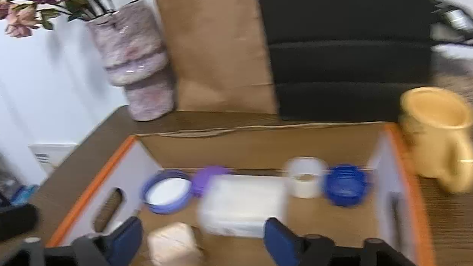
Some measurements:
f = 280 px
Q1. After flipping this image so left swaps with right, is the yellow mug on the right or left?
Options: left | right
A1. left

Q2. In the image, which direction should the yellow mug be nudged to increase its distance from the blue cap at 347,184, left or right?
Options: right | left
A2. right

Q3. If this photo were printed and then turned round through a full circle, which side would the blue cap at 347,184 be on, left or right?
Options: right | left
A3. right

